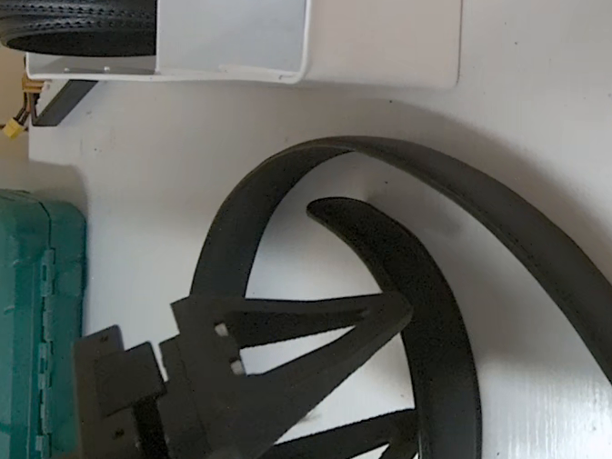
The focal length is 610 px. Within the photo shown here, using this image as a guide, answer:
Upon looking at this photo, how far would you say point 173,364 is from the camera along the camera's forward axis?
25.4 centimetres

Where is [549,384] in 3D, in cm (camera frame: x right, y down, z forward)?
(9.6, 6.0, 23.9)

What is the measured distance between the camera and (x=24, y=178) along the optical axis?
0.852 meters

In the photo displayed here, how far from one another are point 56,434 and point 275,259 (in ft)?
1.197

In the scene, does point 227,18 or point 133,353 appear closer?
point 133,353

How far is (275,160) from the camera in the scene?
35.3 centimetres

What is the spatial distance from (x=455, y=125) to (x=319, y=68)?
72 mm

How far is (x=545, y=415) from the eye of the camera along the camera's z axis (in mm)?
242

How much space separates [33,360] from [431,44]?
1.668 feet

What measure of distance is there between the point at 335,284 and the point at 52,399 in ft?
1.308

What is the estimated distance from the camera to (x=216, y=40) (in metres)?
0.351

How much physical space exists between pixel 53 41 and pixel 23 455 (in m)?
0.388

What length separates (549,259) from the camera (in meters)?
0.216

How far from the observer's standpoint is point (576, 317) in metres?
0.203

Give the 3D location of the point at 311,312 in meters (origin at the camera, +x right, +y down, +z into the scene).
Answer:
(0.005, 0.031, 0.276)

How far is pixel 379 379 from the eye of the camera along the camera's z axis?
1.062 feet

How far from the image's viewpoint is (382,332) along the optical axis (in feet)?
0.848

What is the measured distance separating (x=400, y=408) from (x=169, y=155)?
270 millimetres

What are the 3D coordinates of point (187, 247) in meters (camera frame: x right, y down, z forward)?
(-0.071, 0.009, 0.473)
